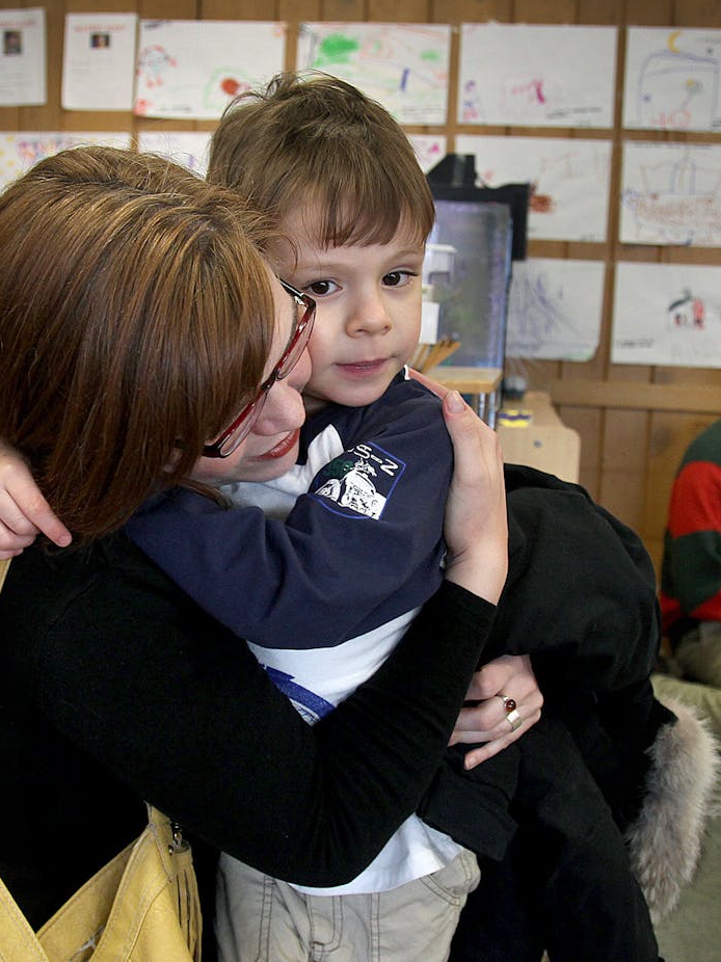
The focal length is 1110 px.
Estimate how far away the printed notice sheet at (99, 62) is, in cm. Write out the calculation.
Edges: (99, 13), (99, 111)
True size ≈ 37.4 cm
Size in the image = 111 − 13 = 98 px
Distance from the camera = focal length × true size / size in the image = 1110 × 37.4 / 98 = 423.6 cm
